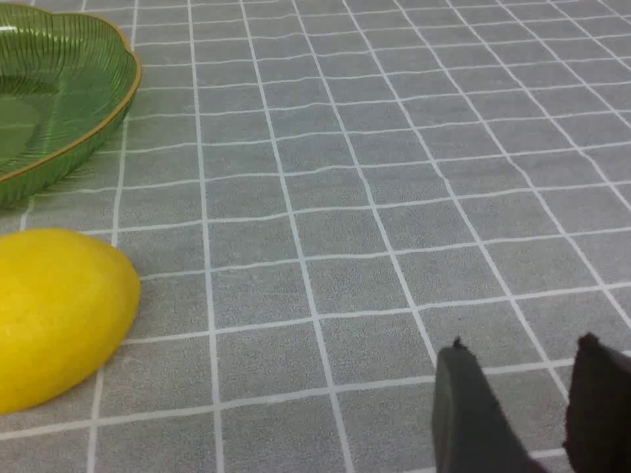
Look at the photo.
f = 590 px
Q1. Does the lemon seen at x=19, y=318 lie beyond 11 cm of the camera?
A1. yes

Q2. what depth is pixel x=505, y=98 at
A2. about 43.8 cm

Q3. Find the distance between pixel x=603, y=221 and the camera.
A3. about 33.8 cm

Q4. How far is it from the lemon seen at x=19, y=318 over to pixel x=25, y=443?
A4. about 5.4 cm

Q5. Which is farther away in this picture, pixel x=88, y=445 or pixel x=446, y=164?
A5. pixel x=446, y=164

